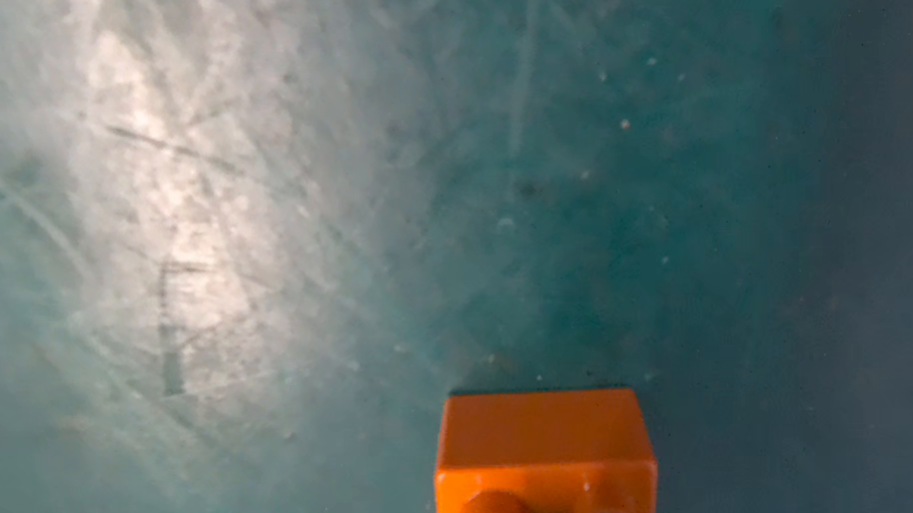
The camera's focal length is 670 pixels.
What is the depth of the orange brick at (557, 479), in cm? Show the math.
True span ≈ 3.0 cm
Opposite edges: (434, 484), (656, 476)
Apparent span = √((656 − 434)² + (484 − 476)²) = 222 px
Distance = focal length × true span / apparent span = 670 × 3.0 / 222 = 9.1 cm
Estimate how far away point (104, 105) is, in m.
0.09
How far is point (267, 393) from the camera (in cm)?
10.7
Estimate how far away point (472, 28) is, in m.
0.09
